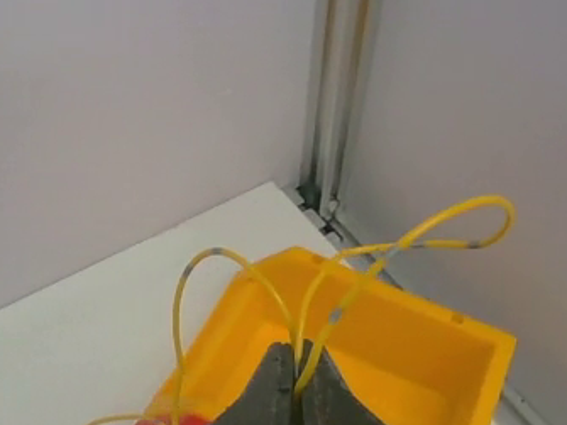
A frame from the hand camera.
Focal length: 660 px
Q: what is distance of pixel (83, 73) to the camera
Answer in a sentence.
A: The depth of pixel (83, 73) is 374 millimetres.
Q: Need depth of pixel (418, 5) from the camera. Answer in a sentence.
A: Pixel (418, 5) appears at a camera distance of 403 millimetres.
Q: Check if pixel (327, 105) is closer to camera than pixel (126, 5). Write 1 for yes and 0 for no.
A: 0
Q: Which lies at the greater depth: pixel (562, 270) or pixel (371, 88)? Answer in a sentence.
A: When pixel (562, 270) and pixel (371, 88) are compared by camera distance, the farther is pixel (371, 88).
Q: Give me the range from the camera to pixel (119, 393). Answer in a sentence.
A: The camera is separated from pixel (119, 393) by 408 millimetres.
